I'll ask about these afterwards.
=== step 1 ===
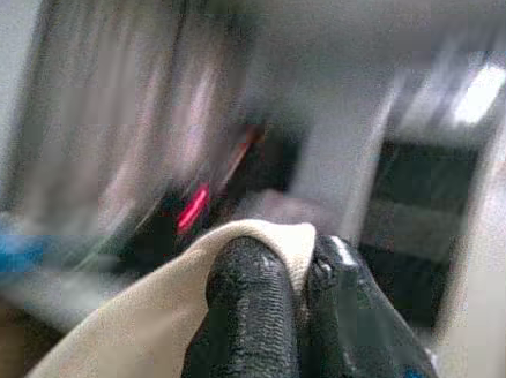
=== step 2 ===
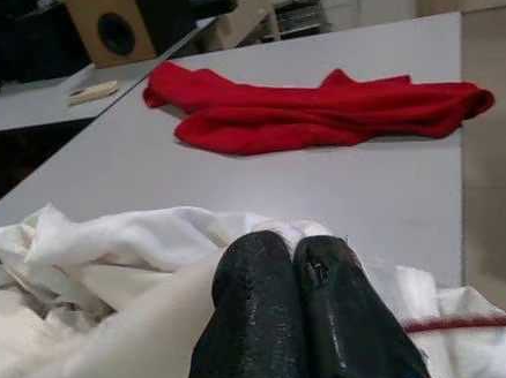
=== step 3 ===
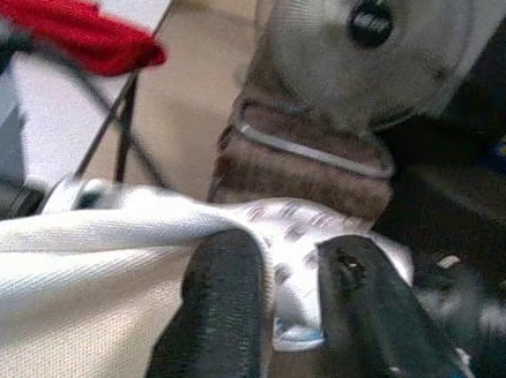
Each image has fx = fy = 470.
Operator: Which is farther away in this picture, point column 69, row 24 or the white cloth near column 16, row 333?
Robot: For point column 69, row 24 versus the white cloth near column 16, row 333, the deeper object is point column 69, row 24.
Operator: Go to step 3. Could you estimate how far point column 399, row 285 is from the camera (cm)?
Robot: The estimated depth of point column 399, row 285 from the camera is 7.5 cm.
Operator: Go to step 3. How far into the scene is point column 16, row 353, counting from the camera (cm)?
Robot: Along the camera's viewing axis, point column 16, row 353 is 9.8 cm out.
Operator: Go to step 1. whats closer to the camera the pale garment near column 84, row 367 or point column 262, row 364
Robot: When the pale garment near column 84, row 367 and point column 262, row 364 are compared by distance to the camera, the closer is point column 262, row 364.
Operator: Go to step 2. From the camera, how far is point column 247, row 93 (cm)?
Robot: From the lens, point column 247, row 93 is about 75.2 cm away.
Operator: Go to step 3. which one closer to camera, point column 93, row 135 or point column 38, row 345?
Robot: Between point column 38, row 345 and point column 93, row 135, the nearer to the camera turns out to be point column 38, row 345.
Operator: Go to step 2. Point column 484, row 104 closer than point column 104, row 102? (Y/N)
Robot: Y
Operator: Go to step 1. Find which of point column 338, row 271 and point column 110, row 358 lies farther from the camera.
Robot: Of point column 338, row 271 and point column 110, row 358, the one sitting further away is point column 110, row 358.
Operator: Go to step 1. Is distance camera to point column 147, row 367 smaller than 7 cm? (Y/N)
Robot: N
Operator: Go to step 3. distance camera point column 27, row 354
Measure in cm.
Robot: The range from the camera to point column 27, row 354 is 9.9 cm.
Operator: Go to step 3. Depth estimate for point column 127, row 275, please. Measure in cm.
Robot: The distance from the camera to point column 127, row 275 is 9.8 cm.
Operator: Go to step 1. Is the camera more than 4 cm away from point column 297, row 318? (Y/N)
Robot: Y
